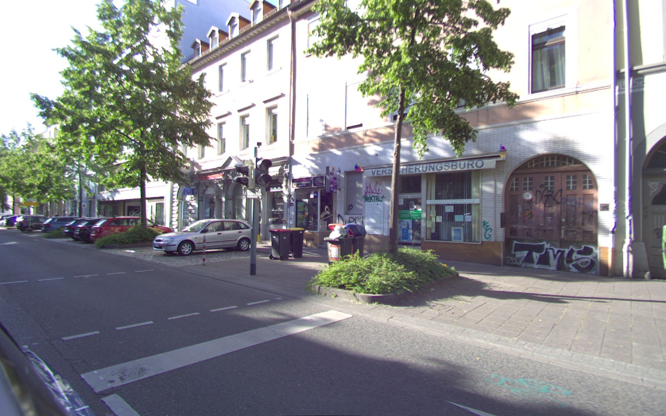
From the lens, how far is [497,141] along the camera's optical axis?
11.2 meters

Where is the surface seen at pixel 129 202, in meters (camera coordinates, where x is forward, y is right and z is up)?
(34.45, -19.77, 0.40)

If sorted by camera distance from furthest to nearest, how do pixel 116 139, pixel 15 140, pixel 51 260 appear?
1. pixel 15 140
2. pixel 116 139
3. pixel 51 260

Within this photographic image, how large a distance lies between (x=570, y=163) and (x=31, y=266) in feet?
54.0

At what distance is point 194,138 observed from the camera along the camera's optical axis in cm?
1559

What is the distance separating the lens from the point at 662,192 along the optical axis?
29.1ft

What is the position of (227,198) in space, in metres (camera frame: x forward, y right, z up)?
(21.66, -6.28, 0.50)

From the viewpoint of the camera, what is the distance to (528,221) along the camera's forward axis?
35.7 ft

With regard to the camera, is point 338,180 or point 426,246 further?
point 338,180

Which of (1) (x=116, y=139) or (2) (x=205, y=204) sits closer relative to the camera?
(1) (x=116, y=139)

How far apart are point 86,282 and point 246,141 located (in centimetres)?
1531

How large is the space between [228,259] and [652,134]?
13099 millimetres

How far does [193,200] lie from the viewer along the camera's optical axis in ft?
80.6

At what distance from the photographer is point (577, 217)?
10.1m

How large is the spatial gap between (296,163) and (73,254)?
1046 centimetres

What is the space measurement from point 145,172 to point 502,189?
651 inches

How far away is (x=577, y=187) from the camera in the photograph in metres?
10.0

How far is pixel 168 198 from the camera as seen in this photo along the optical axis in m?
26.9

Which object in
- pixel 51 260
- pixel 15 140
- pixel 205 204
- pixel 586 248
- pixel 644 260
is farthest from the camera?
pixel 15 140

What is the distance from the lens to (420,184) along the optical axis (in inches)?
624

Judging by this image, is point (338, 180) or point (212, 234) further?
point (338, 180)

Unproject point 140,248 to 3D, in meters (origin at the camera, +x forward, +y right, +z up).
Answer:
(16.78, -9.08, -1.95)

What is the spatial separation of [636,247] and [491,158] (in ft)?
14.1
